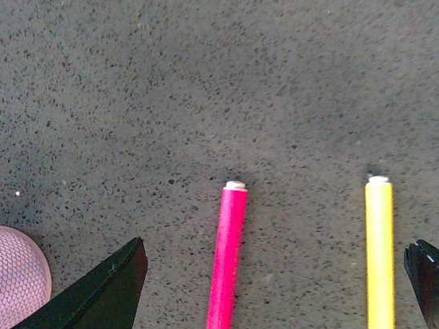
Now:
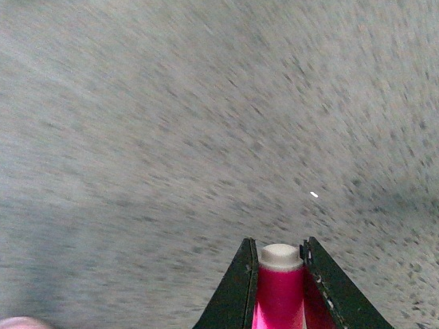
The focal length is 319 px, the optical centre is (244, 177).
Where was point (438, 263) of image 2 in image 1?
[335, 204]
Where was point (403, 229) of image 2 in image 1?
[318, 182]
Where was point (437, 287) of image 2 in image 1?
[332, 219]
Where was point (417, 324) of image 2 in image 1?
[318, 241]
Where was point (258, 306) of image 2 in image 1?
moved
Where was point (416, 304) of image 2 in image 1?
[319, 229]
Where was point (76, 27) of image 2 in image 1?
out of view
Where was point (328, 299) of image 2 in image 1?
on the gripper
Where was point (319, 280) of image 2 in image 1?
on the gripper
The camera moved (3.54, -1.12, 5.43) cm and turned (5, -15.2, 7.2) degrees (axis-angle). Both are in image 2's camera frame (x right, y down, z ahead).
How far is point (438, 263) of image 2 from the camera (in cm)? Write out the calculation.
In image 1: (335, 204)
Lens distortion: small
Without the rotation = (335, 204) rotated by (-5, 15.2, -7.2) degrees = (443, 219)
Parallax in y = 219 - 263 = -44 px
Pixels from centre = 219 - 177 = 42 px
Depth = (focal length · move down - pixels from centre · move ahead) / parallax = (319 · (-1.12) - 42 · 5.43) / (-44) = (-357.28 - 228.06) / (-44) = -585.34 / (-44) = 13.3 cm
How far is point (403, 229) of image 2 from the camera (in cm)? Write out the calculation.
In image 1: (318, 182)
Lens distortion: small
Without the rotation = (318, 182) rotated by (-5, 15.2, -7.2) degrees = (418, 196)
Parallax in y = 196 - 229 = -33 px
Pixels from centre = 196 - 177 = 19 px
Depth = (focal length · move down - pixels from centre · move ahead) / parallax = (319 · (-1.12) - 19 · 5.43) / (-33) = (-357.28 - 103.17) / (-33) = -460.45 / (-33) = 14.0 cm
